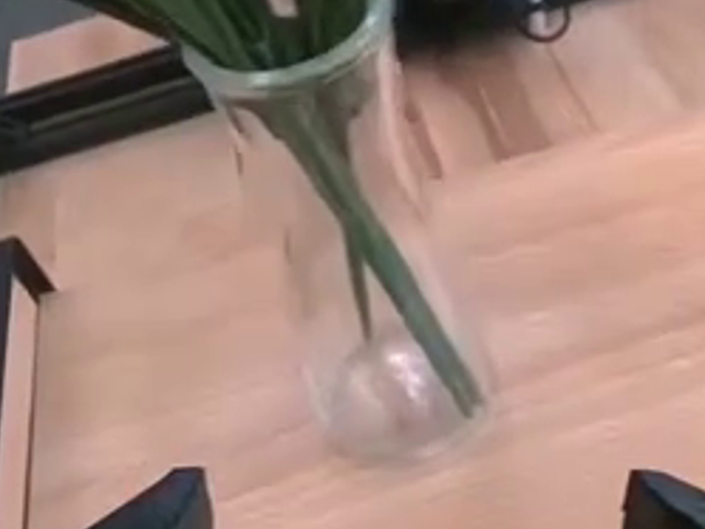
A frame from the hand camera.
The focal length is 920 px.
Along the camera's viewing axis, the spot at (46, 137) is 69.4 cm out.
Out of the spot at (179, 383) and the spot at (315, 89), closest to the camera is the spot at (315, 89).
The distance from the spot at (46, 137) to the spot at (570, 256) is 49.0 cm.
